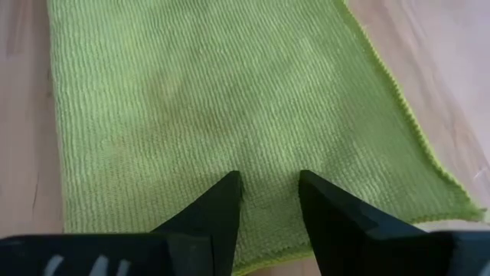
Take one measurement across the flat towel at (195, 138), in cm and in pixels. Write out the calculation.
Actual span: about 16.7 cm
Edges: (60, 138), (423, 138)
Span in the image = 423 - 60 = 363 px
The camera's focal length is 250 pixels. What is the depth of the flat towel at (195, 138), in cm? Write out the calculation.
Depth = focal length * actual span / span in the image = 250 * 16.7 / 363 = 11.5 cm
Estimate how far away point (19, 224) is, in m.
0.105
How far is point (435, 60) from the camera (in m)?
0.133
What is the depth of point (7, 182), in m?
0.111
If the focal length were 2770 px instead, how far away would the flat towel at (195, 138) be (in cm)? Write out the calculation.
Depth = focal length * actual span / span in the image = 2770 * 16.7 / 363 = 127.4 cm
